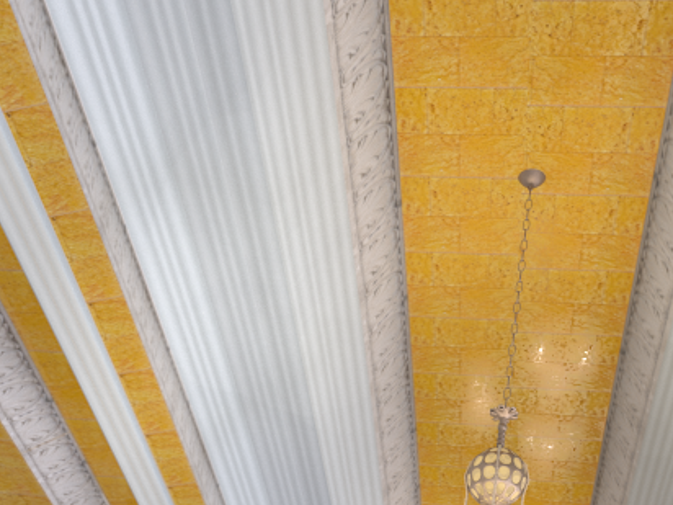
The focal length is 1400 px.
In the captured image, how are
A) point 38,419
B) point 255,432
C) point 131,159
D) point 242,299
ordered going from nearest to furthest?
point 131,159 < point 38,419 < point 242,299 < point 255,432

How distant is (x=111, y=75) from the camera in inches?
172

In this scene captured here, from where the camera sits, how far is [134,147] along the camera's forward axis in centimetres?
461

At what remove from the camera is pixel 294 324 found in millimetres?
5465

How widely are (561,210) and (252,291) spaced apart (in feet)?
3.85

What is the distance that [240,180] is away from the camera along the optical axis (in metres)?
4.83

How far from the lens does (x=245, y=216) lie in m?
4.98

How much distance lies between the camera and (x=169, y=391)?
5.38 m

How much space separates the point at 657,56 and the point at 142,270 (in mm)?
1748

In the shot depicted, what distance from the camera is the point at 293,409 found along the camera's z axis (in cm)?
598

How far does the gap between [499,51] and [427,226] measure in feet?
3.00

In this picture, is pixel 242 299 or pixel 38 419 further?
pixel 242 299

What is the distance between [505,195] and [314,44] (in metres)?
1.18

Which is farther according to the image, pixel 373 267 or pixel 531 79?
pixel 373 267

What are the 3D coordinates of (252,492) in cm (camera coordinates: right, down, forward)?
(-37, 104, 649)

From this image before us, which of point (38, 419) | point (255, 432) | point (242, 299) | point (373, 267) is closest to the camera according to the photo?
point (38, 419)

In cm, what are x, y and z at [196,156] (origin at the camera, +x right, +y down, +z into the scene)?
(-44, -28, 474)

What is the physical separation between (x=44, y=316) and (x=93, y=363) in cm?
47

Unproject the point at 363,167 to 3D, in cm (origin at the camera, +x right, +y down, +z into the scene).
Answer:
(9, -27, 528)

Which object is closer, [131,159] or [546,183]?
[131,159]

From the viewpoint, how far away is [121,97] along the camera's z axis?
4.44m

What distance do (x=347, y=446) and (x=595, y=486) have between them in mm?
1501

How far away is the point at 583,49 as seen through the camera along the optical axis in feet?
16.2
